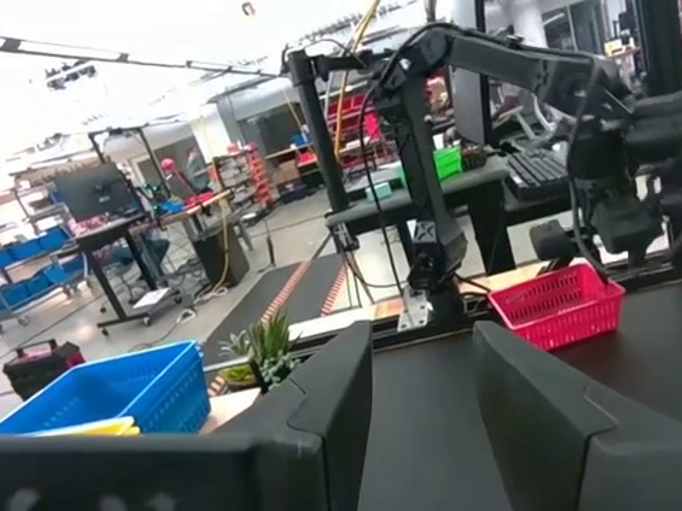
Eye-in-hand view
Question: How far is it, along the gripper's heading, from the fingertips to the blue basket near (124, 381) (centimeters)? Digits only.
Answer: 27.9

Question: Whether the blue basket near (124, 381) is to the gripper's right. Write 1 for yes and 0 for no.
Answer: 0

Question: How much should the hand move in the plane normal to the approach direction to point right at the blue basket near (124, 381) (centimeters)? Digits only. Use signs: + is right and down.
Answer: (-26.1, 20.6)

